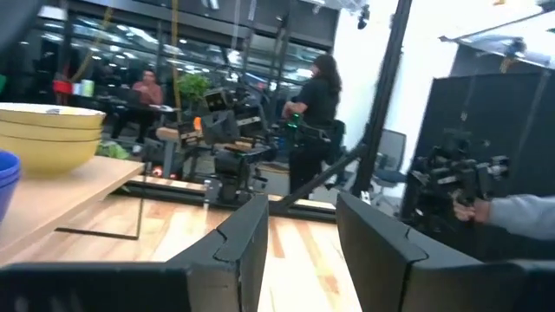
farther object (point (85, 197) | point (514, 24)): point (514, 24)
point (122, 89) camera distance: 4.07 meters
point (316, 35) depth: 4.62 meters
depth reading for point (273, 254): 0.59 meters
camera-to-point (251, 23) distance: 4.15 meters
